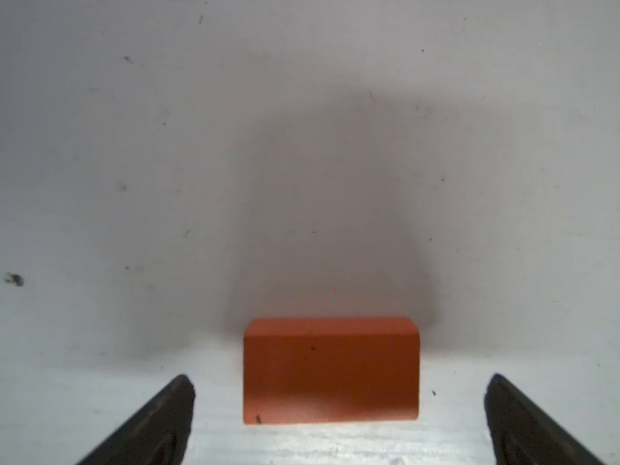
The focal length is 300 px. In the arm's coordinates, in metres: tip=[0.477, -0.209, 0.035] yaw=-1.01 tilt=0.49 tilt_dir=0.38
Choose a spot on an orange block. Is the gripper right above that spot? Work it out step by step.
Orange block: pixel (330, 370)
Going straight down, the gripper lands at: (335, 380)
Offset right in the image ≈ -0.001 m
Offset up in the image ≈ 0.003 m
Image right, in the arm's axes = (cos(yaw), sin(yaw)) = (cos(-1.01), sin(-1.01)) = (0.532, -0.847)
Image up, in the arm's axes = (-sin(yaw), cos(yaw)) = (0.847, 0.532)
Move = offset right × image right + offset up × image up = -0.001 × (0.532, -0.847) + 0.003 × (0.847, 0.532) = (0.002, 0.002) m
Goal = tip + move = (0.477, -0.209) + (0.002, 0.002) = (0.479, -0.207) m
Distance to move = √(0.002² + 0.002²) = 0.003 m
Lined up (within 0.02 m)? 0.003 < 0.02, so yes
